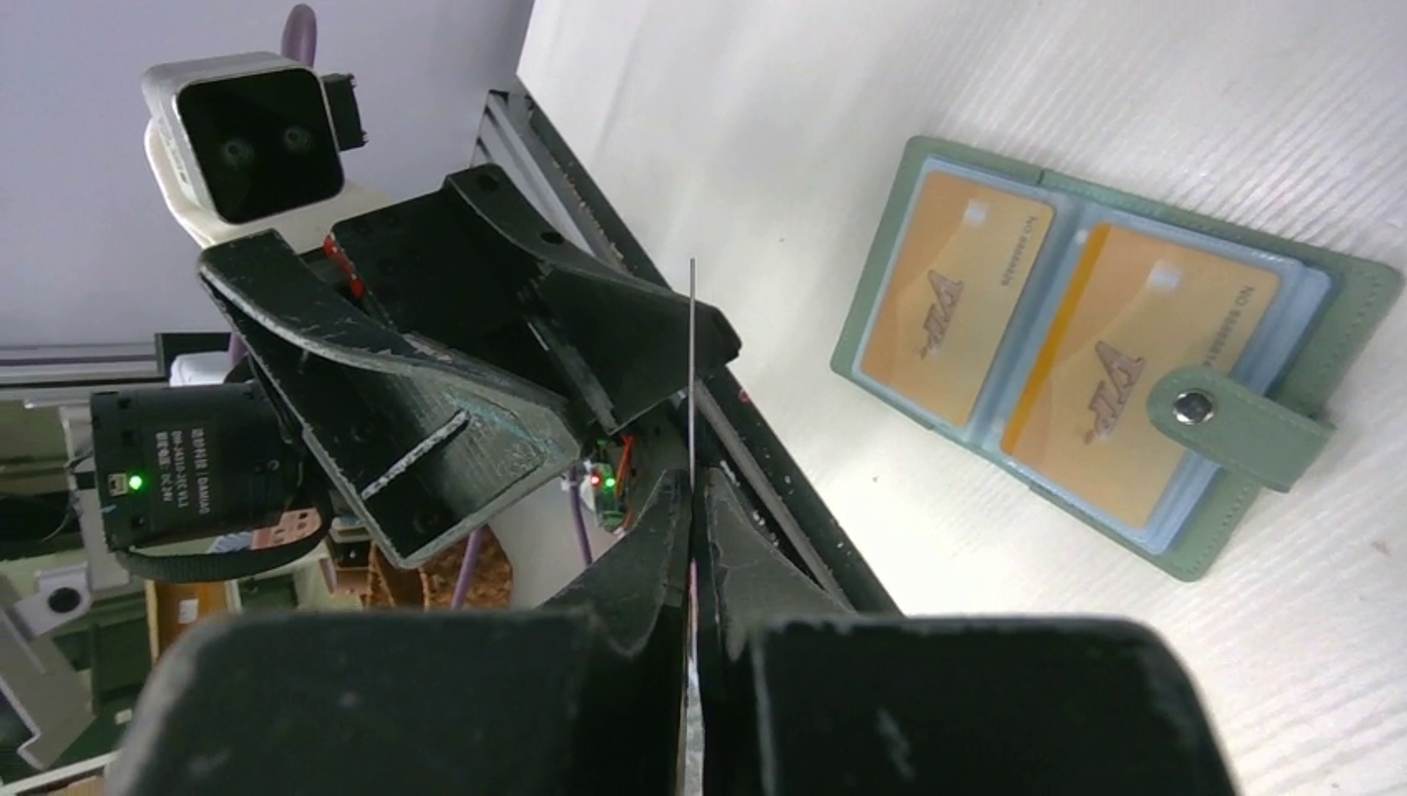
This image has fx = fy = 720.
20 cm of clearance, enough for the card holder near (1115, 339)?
Yes.
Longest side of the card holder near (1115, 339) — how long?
16.4 cm.
